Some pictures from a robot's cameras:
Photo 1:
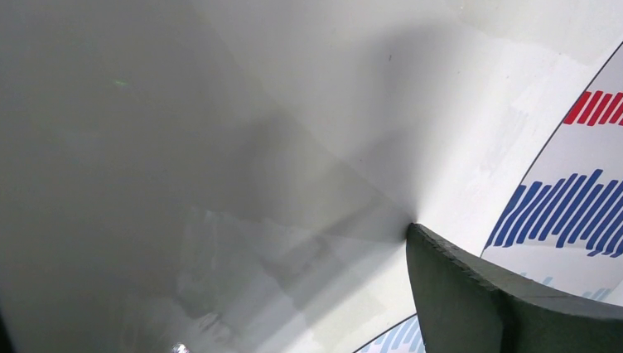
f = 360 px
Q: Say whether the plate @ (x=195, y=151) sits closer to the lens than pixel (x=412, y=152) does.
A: yes
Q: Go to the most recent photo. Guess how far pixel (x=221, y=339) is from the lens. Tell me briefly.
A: Roughly 4.9 inches from the viewpoint.
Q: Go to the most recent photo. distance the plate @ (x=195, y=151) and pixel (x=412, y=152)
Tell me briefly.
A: Roughly 2.8 inches.
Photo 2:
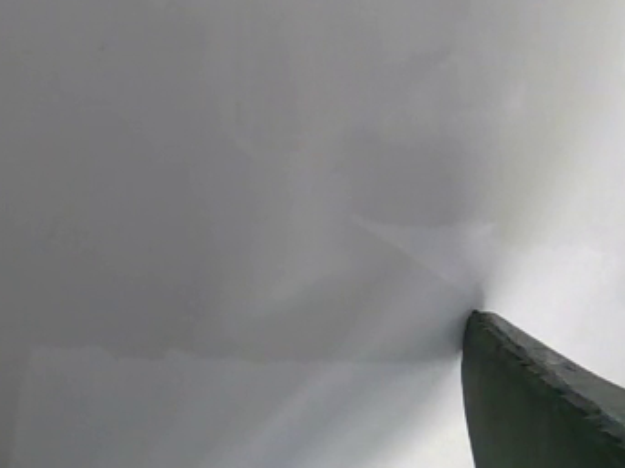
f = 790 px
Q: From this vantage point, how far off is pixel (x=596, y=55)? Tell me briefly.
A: Looks like 5.8 inches.
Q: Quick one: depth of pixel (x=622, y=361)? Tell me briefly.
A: Estimated at 7.1 inches.
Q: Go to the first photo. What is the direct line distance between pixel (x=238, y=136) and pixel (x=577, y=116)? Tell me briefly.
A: roughly 5.4 inches
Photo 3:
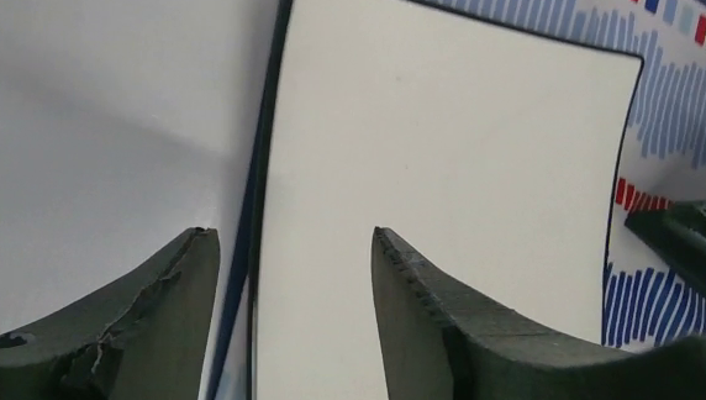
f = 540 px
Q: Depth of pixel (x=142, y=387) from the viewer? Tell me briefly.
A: 3.2 inches or so.
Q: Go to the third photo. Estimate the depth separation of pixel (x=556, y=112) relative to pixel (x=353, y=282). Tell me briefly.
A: Around 2.9 inches deeper.
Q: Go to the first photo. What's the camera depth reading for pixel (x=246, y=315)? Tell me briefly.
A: Roughly 5.0 inches from the viewpoint.
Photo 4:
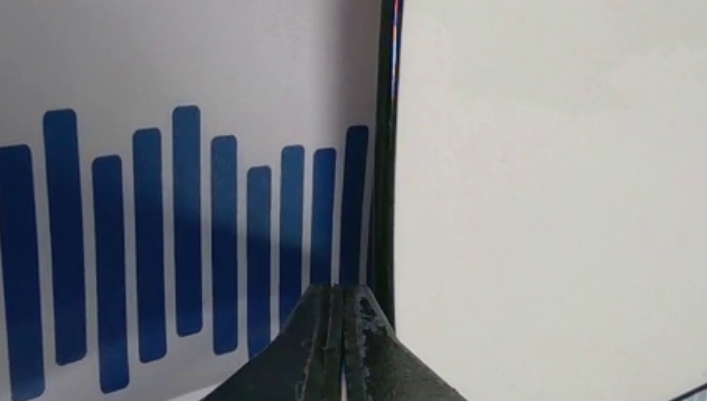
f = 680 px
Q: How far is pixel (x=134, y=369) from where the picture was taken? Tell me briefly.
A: Somewhere near 5.3 inches.
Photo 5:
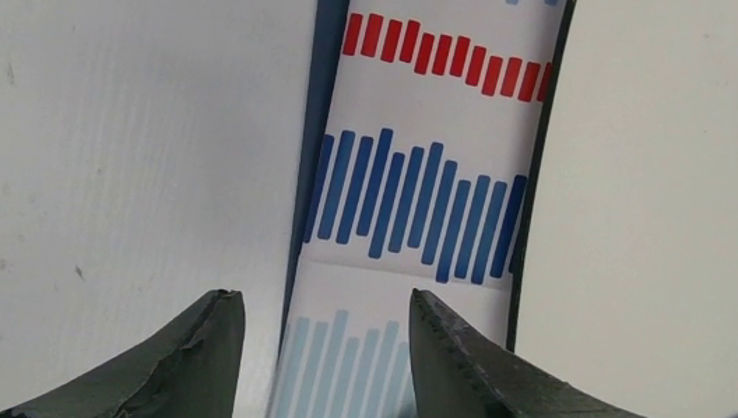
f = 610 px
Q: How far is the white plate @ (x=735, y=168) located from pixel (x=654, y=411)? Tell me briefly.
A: About 4.6 inches, straight-line.
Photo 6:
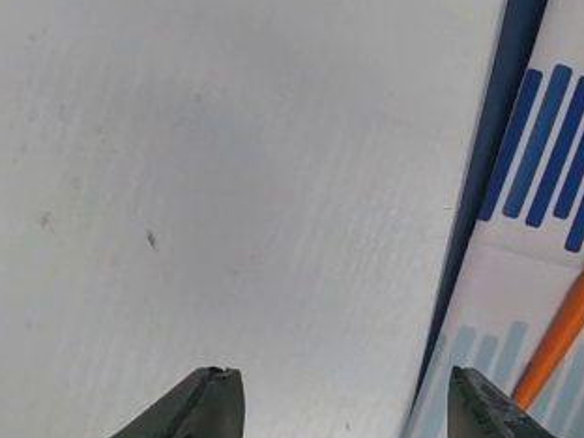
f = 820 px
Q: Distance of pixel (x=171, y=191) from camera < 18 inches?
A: yes
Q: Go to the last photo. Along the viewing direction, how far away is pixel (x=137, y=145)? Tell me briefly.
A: Somewhere near 10.6 inches.
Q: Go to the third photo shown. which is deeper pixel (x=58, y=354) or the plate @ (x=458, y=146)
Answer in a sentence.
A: I think the plate @ (x=458, y=146).
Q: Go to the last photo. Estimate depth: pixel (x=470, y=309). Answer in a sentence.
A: It's 10.1 inches away.
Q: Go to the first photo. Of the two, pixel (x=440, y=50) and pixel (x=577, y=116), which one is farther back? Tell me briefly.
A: Farther: pixel (x=577, y=116)
